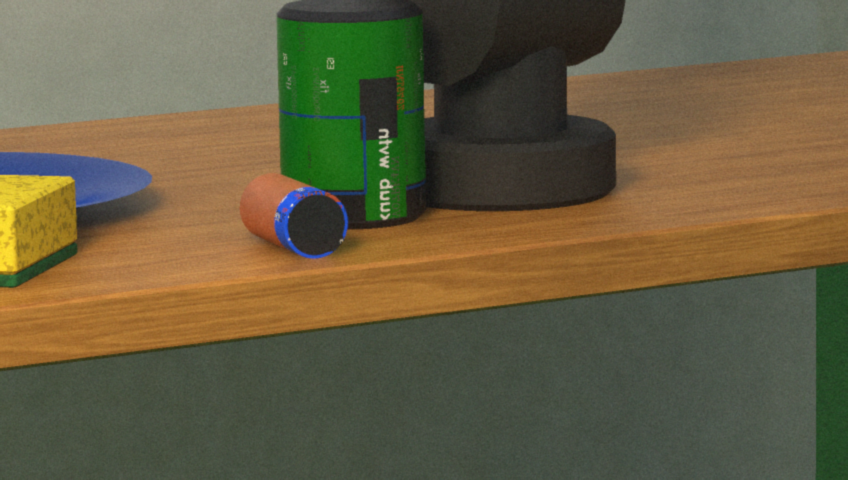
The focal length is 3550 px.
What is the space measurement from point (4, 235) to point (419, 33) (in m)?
0.260

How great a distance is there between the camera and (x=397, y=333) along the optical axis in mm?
2513

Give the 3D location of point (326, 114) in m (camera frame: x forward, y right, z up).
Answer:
(1.775, -0.049, 0.063)

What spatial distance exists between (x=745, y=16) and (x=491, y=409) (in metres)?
0.346

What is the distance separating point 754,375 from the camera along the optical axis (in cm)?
266.4

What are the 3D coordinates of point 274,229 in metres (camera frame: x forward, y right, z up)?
(1.716, -0.072, 0.005)

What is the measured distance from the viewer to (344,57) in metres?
1.767

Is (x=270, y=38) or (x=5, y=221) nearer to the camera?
(x=5, y=221)

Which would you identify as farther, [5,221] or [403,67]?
[403,67]

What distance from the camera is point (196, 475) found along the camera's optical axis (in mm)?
2455

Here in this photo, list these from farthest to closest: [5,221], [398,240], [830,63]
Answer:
[830,63]
[398,240]
[5,221]

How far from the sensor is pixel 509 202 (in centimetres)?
182.7

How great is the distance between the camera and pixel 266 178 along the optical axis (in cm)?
175.0

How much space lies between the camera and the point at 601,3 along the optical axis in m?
1.860

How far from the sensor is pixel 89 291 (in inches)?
64.65

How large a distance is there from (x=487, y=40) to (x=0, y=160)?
11.80 inches

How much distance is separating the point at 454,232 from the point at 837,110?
0.455 meters
